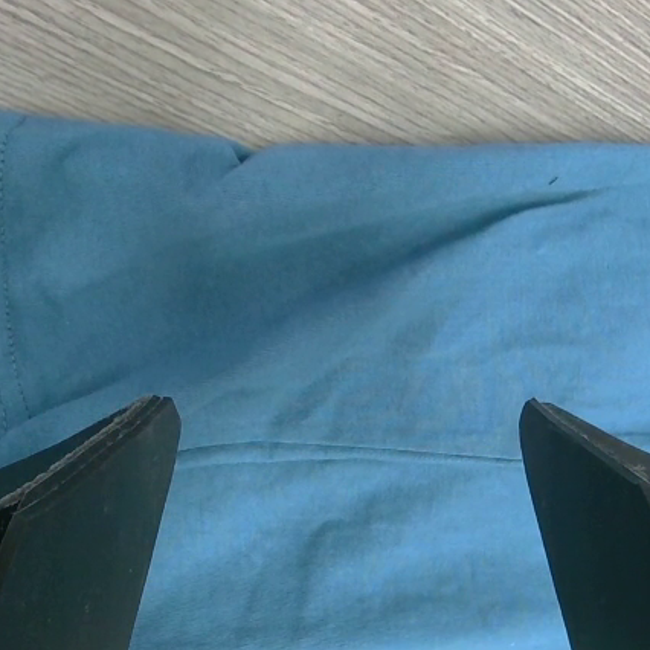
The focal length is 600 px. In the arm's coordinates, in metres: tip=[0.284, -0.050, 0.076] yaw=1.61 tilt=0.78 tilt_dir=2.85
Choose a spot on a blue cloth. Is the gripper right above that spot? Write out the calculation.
Blue cloth: at (351, 313)
Where the gripper would land: (300, 370)
Gap right in the image: about 0.018 m
Gap up in the image: about 0.018 m
Image right, in the arm's axes = (cos(yaw), sin(yaw)) = (cos(1.61), sin(1.61)) = (-0.039, 0.999)
Image up, in the arm's axes = (-sin(yaw), cos(yaw)) = (-0.999, -0.039)
Move = gap right * image right + gap up * image up = 0.018 * (-0.039, 0.999) + 0.018 * (-0.999, -0.039) = (-0.019, 0.017) m
Target = tip + move = (0.284, -0.050) + (-0.019, 0.017) = (0.265, -0.033) m
Length of the move = sqrt((-0.019)^2 + 0.017^2) = 0.025 m
Lined up (within 0.02 m)? 0.025 >= 0.02, so no
